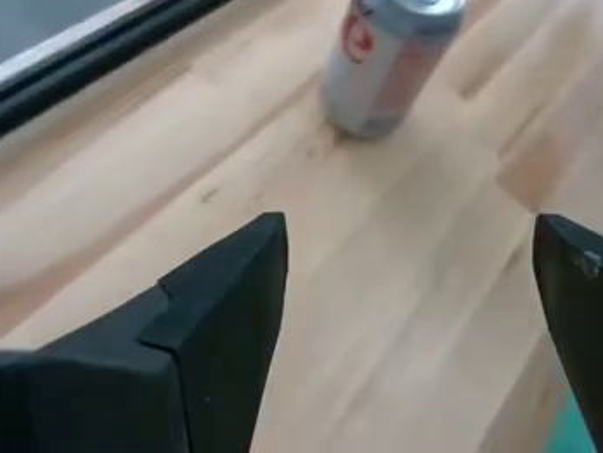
**Is the silver drink can on the gripper's line, within 2 inches? (yes/no)**
Yes

**Quick check: fingertips to the silver drink can, along the approach axis, how far? Give it in inches.**
8.2

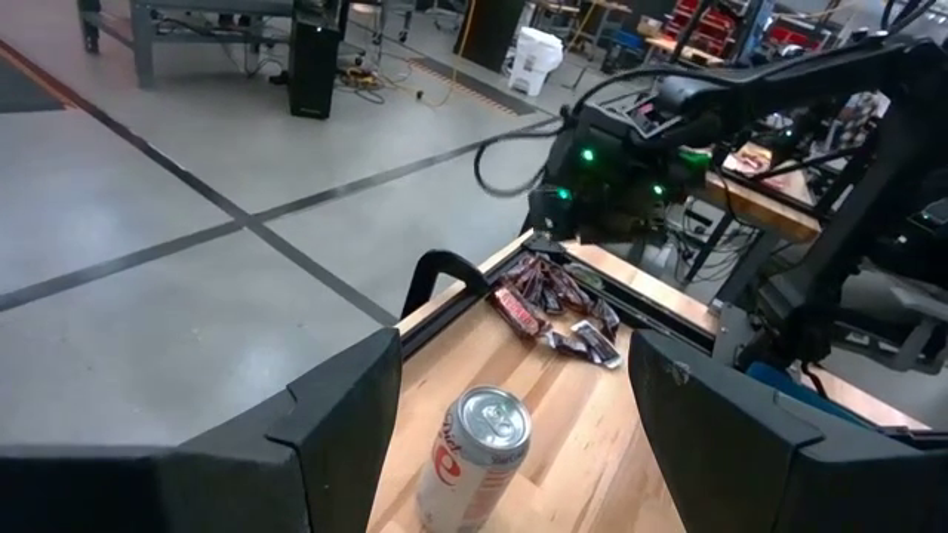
**Quick check: fingertips to the can, along the approach axis, how far? Give it in inches.**
6.7

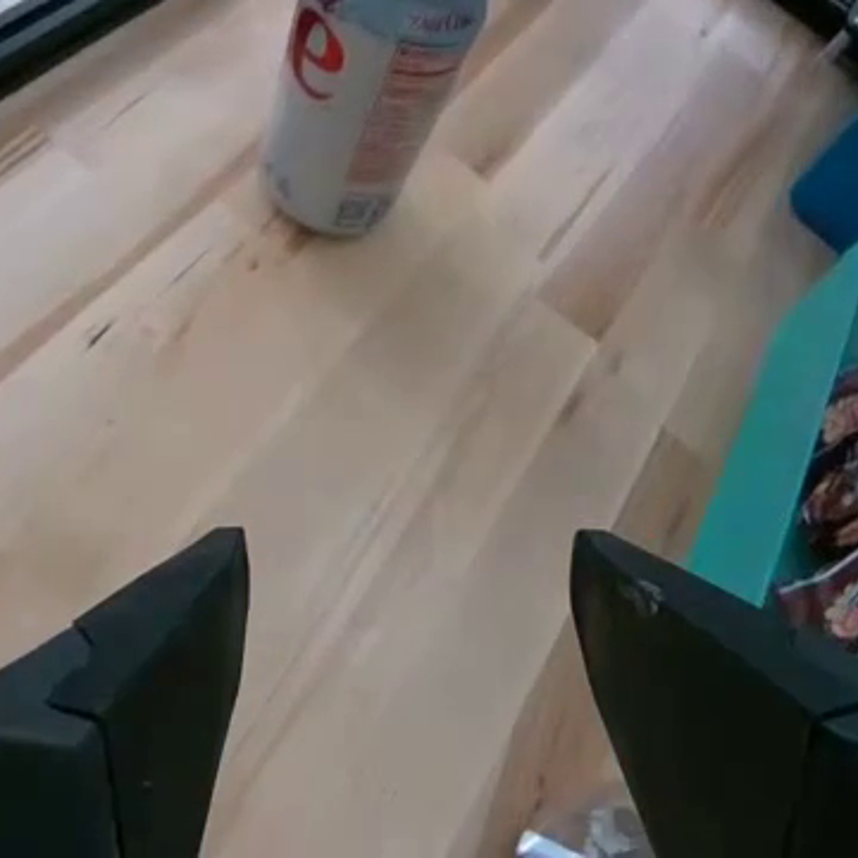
**Quick check: fingertips to the can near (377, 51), along the approach axis, how far? Give it in inches.**
7.5

